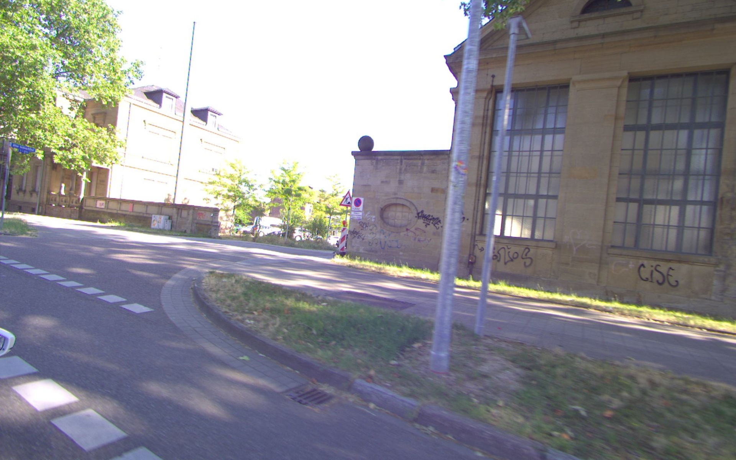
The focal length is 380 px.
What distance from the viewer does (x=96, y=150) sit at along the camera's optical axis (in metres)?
24.2

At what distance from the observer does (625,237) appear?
38.9 ft

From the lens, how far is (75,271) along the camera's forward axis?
7848 mm

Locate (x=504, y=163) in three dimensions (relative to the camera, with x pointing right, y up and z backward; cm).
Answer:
(199, 110, -560)

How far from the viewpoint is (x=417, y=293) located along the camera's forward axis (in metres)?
9.19

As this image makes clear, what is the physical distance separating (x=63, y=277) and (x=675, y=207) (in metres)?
15.6

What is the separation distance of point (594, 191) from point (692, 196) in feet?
8.49

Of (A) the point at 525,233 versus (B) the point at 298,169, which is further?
(B) the point at 298,169

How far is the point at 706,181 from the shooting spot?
1107cm

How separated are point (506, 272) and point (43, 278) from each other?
490 inches

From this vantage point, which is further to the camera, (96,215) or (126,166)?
(126,166)

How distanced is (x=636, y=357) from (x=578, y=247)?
731 cm

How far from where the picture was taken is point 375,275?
37.8 ft

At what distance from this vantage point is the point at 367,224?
53.0ft

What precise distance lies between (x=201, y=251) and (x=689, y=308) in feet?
50.4

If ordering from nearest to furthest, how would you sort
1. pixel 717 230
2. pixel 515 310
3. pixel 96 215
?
pixel 515 310, pixel 717 230, pixel 96 215

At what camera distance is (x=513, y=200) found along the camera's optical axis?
1367cm

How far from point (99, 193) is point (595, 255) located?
34025 mm

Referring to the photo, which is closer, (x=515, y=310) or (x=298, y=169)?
(x=515, y=310)

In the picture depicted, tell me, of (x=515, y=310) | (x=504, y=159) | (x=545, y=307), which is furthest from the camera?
(x=545, y=307)

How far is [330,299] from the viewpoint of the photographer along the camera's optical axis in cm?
724

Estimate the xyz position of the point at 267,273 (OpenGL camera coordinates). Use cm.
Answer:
(-271, -85, -1005)

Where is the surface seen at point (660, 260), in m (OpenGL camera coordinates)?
(8.55, -0.56, -11.11)
